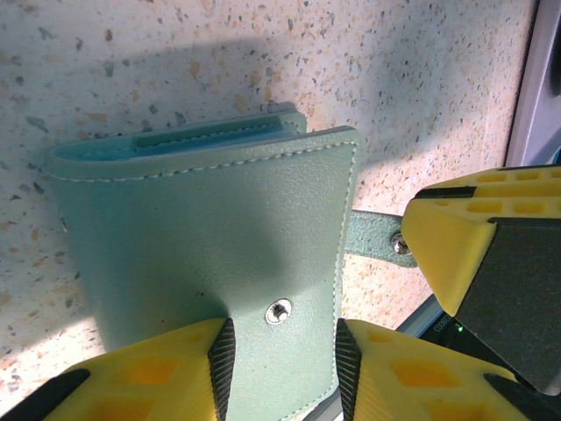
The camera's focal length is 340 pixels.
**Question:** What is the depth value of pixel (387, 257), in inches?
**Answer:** Looks like 6 in.

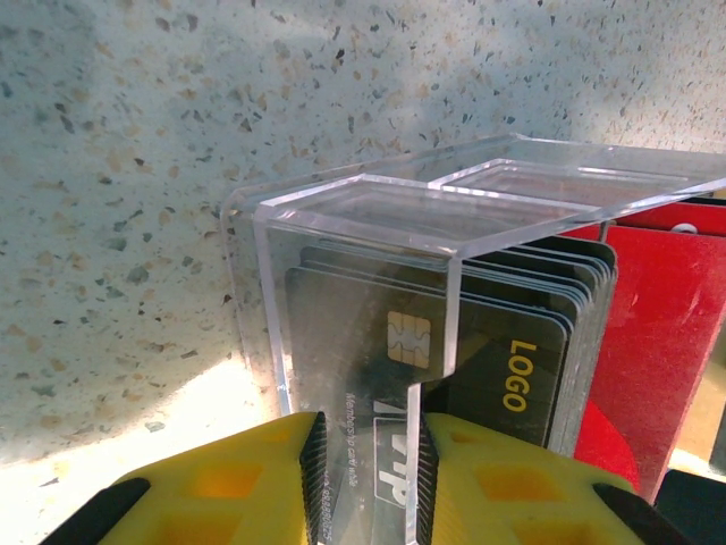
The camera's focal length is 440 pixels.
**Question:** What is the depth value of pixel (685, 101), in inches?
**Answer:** Looks like 8 in.

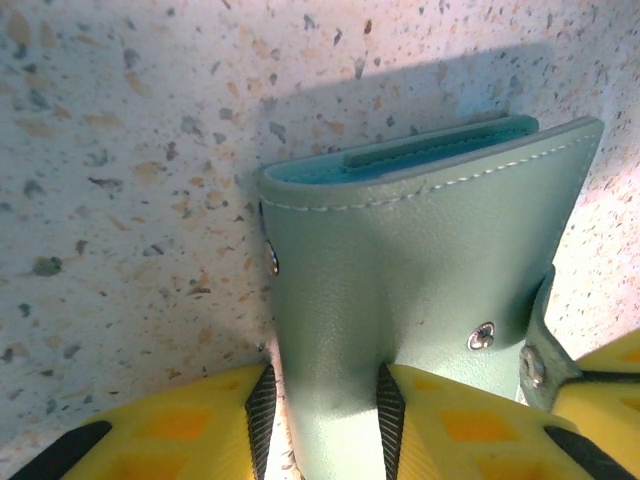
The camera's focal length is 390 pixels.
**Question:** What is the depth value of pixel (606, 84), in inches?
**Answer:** Looks like 5 in.

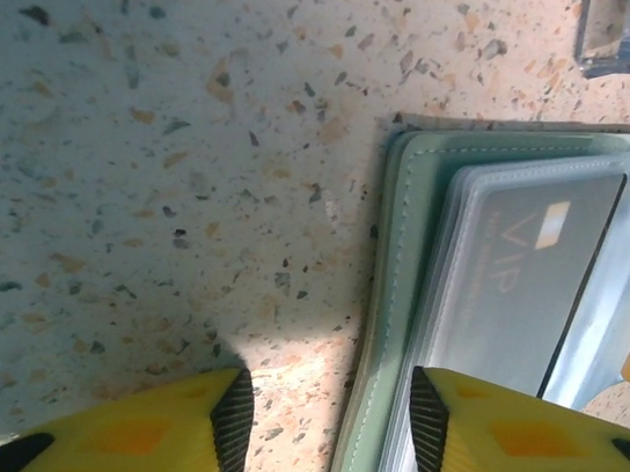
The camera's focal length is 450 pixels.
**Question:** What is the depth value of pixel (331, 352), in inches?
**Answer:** Looks like 4 in.

